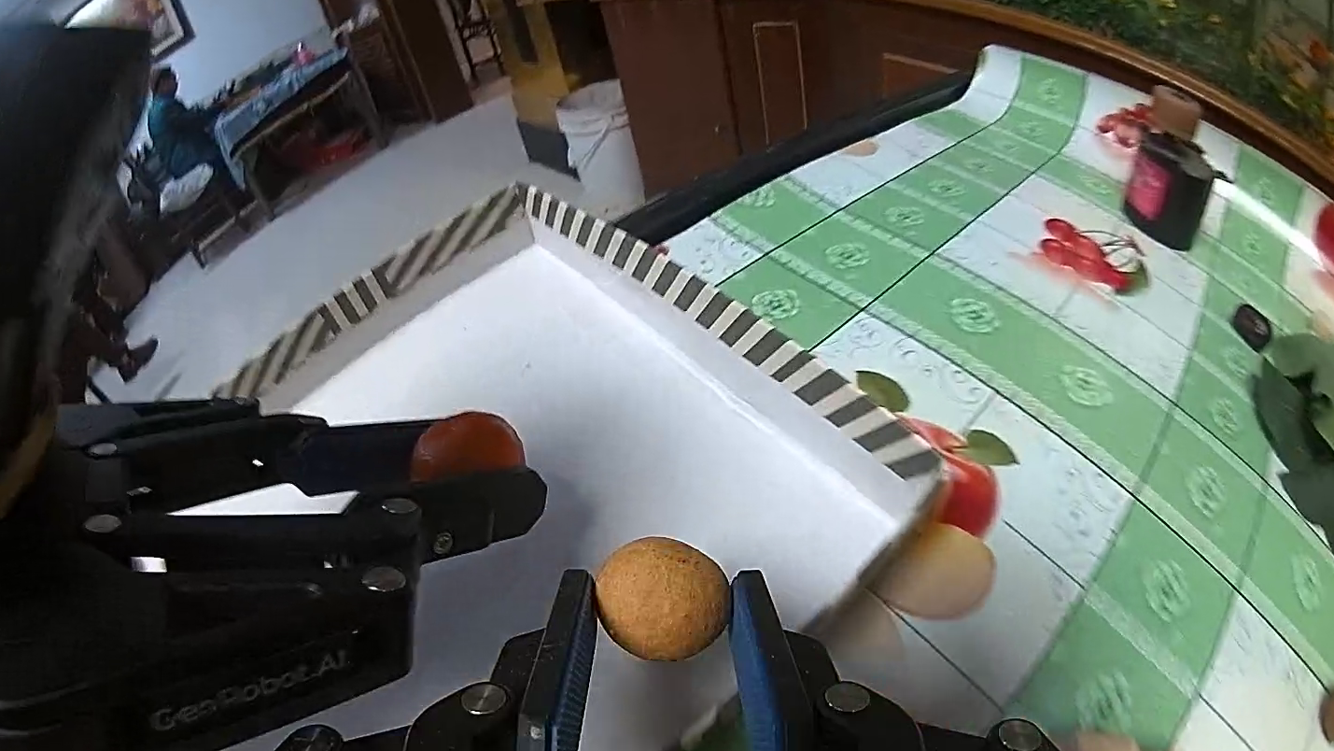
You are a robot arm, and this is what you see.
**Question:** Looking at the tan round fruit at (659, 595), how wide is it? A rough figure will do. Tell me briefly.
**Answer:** Somewhere near 26 mm.

